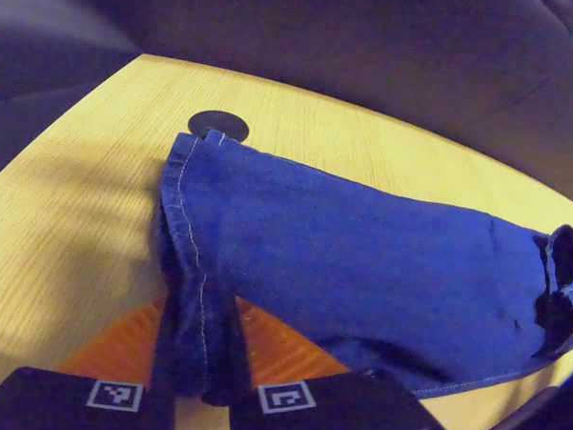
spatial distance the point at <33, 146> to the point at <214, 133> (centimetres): 15.1
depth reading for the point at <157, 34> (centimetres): 26.4
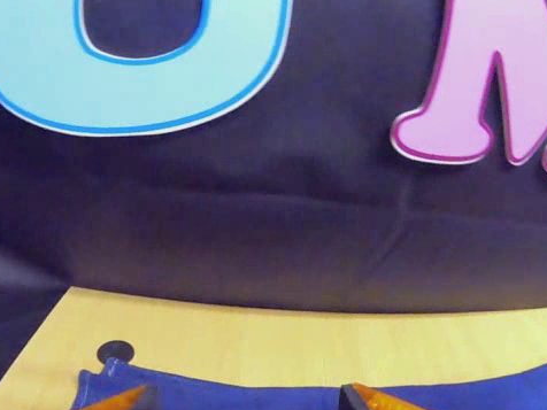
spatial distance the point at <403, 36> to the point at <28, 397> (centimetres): 61.6
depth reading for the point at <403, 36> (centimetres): 26.8
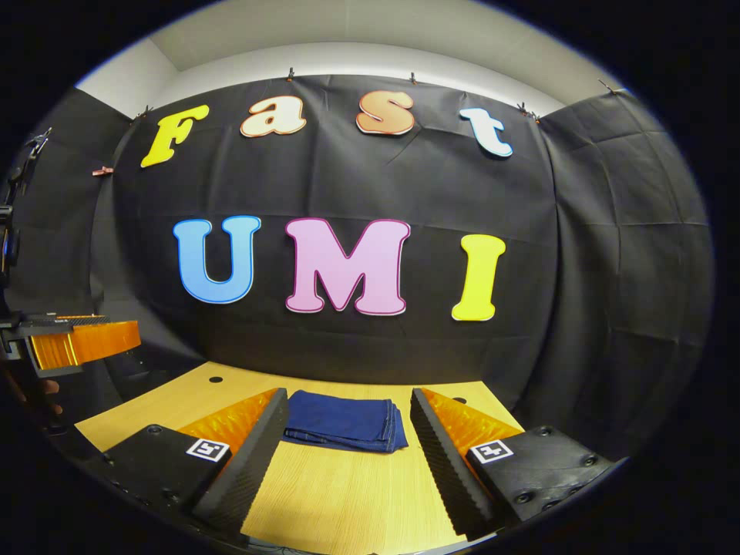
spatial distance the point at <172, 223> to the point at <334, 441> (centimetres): 97.0
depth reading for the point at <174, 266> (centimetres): 71.2
